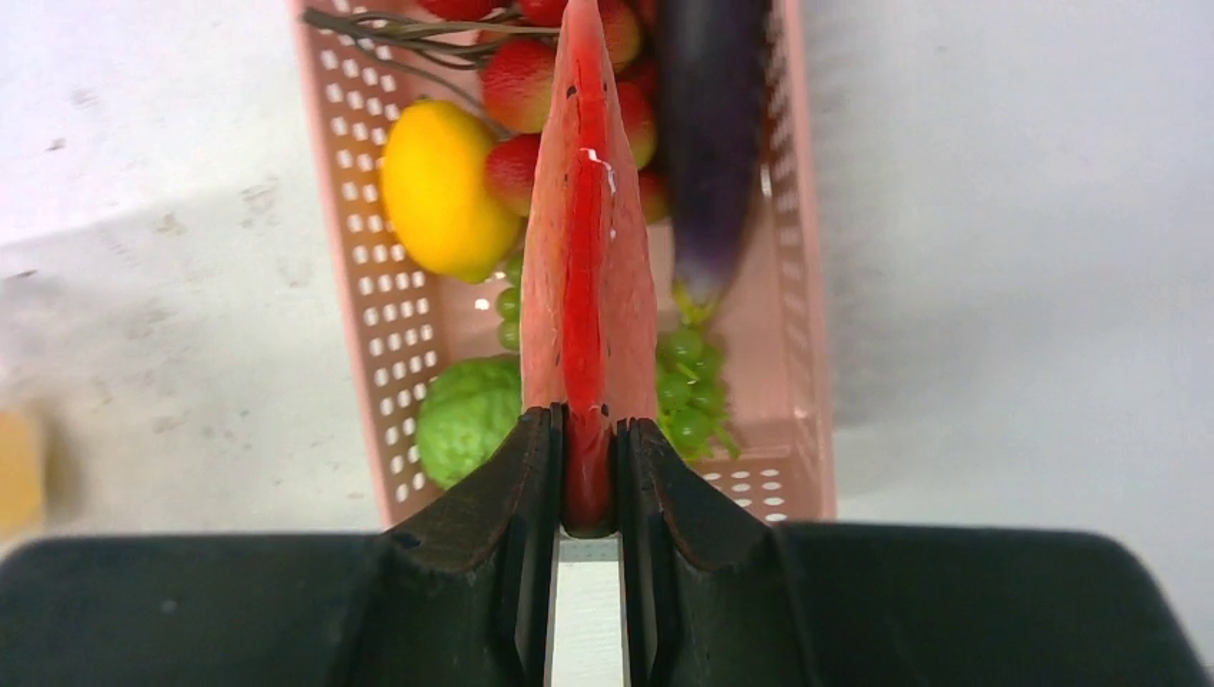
<question>I need the length of the yellow lemon located at (x=457, y=228). (in inches)</question>
<answer>I'd say 3.5 inches.</answer>
<question>narrower than 1 inch, the yellow lemon located at (x=457, y=228)? (yes/no)</question>
<answer>No.</answer>
<question>As seen in the photo, which lies farther from the camera: the red slice located at (x=587, y=278) or the yellow lemon located at (x=457, y=228)?</question>
<answer>The yellow lemon is the farther one.</answer>
